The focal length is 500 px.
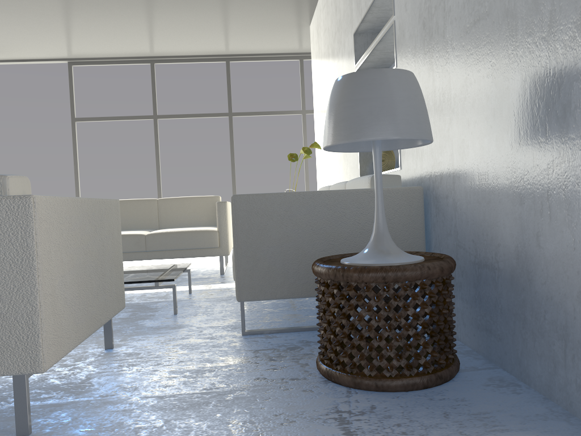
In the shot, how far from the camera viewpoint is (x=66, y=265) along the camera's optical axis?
140 cm

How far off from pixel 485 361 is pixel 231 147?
5.29 metres

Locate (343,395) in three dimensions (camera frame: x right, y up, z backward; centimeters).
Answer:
(15, -50, -140)

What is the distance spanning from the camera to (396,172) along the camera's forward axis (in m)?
2.58

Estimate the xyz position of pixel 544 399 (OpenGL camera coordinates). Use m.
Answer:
(0.66, -0.47, -1.31)

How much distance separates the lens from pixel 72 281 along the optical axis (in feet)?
4.72

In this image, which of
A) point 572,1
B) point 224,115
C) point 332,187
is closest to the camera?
point 572,1

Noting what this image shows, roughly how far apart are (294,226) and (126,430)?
40.9 inches

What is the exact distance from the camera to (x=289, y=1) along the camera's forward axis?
486 centimetres

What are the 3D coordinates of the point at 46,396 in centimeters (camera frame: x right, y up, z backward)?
(-73, -54, -151)

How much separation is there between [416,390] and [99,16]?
492 cm

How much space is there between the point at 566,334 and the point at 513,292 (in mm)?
250

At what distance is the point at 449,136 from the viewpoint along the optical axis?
1.87m

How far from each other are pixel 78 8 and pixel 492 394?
16.3 ft

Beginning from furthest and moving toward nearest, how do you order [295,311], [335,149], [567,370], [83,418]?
[295,311] → [335,149] → [83,418] → [567,370]

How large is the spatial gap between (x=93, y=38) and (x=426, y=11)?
4.68 metres

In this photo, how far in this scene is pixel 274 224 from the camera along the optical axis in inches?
80.9

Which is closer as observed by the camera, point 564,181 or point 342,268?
point 564,181

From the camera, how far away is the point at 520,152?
1392mm

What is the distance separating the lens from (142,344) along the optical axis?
2.04 meters

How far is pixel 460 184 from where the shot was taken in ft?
5.89

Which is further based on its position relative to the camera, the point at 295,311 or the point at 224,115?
the point at 224,115

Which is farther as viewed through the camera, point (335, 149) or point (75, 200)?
point (335, 149)
